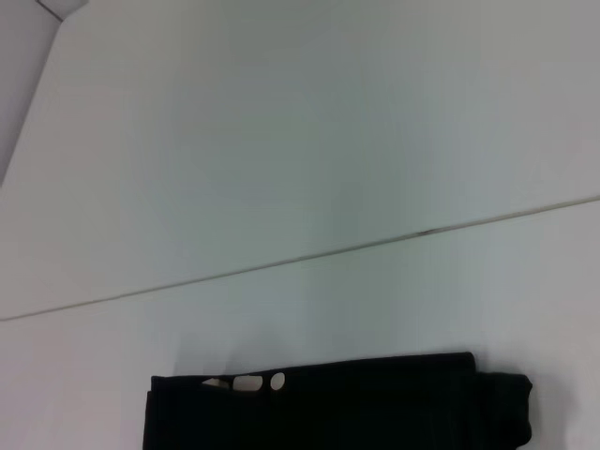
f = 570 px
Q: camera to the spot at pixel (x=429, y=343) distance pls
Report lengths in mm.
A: 378 millimetres
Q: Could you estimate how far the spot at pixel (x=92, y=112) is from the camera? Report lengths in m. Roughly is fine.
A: 0.83 metres
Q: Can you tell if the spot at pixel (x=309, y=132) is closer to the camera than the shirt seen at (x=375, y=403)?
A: no
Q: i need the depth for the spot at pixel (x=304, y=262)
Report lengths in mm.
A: 472 millimetres
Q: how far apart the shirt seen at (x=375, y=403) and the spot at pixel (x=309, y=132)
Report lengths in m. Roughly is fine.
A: 0.27 metres
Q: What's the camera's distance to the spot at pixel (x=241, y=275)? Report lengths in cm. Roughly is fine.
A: 51 centimetres
